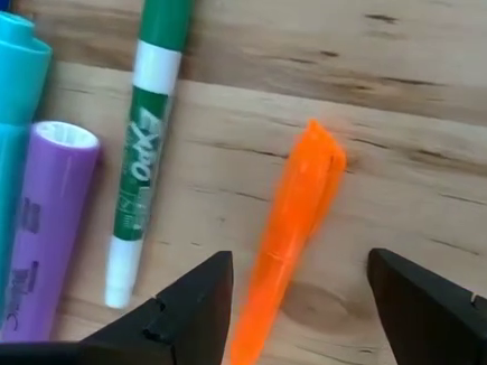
- To line the hand up with the orange marker seen at x=283, y=240, how far left or right, and how far up or down (centimetres)?
- left 0.7 cm, then up 0.8 cm
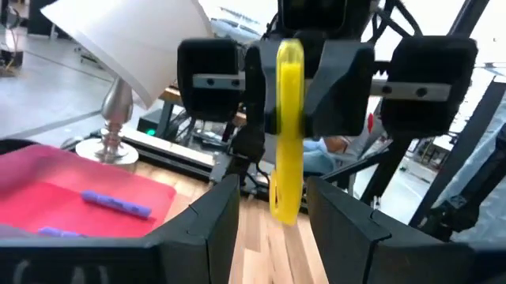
- To line the hand up with the yellow marker seen at x=288, y=125, how far left or right, and how far up or down (centimetres)?
- right 0.4 cm, then up 2.7 cm
